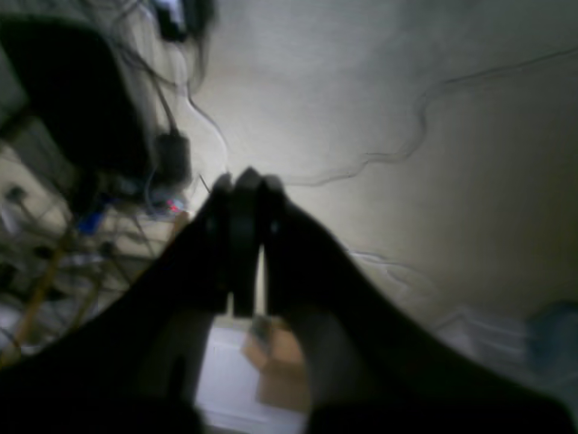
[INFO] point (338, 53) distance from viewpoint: 0.189 m.
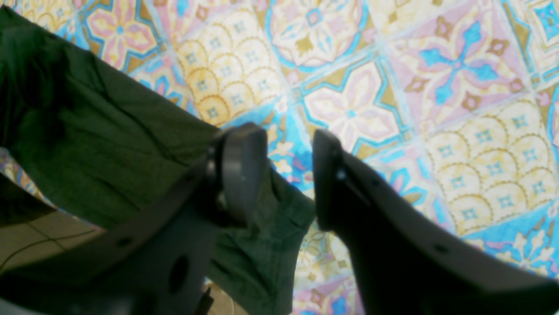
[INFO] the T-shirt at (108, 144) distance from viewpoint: 0.257 m.
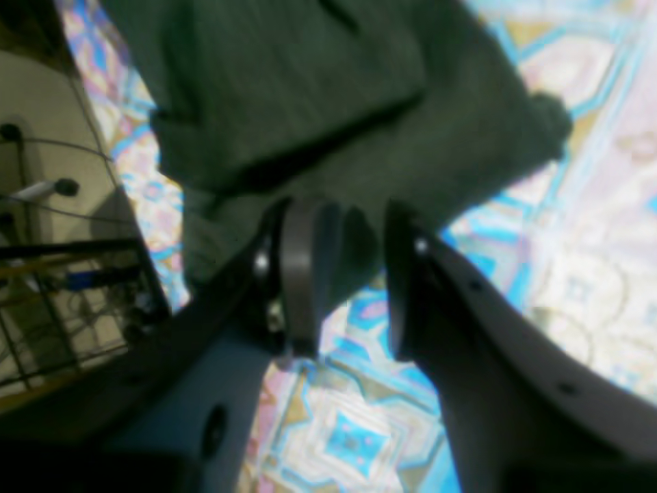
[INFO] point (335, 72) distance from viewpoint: 0.174 m.
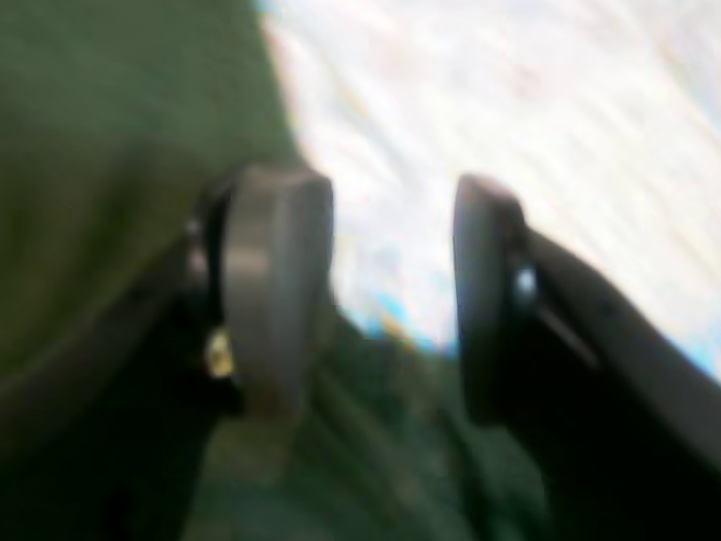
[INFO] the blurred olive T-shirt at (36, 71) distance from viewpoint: 0.203 m.
